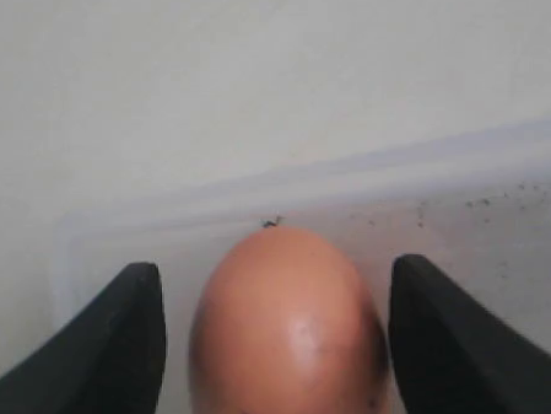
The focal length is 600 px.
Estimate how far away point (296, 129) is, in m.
0.17
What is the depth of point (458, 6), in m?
0.14
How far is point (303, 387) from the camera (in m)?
0.10
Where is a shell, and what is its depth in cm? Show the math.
Pixel: (286, 356)
Edge pixels: (190, 340), (384, 340)
Apparent size = 384 - 190 = 194 px
Actual size: about 3.7 cm
Depth = focal length * actual size / apparent size = 600 * 3.7 / 194 = 11.4 cm
